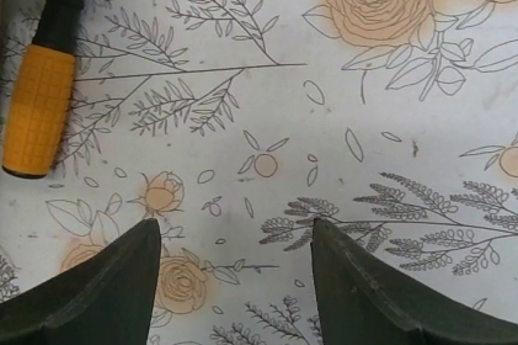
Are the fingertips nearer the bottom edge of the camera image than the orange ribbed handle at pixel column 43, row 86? yes
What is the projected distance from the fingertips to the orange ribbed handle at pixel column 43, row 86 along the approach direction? 2.8 inches
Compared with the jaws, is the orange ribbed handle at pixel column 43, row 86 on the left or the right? left
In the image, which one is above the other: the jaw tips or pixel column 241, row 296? the jaw tips
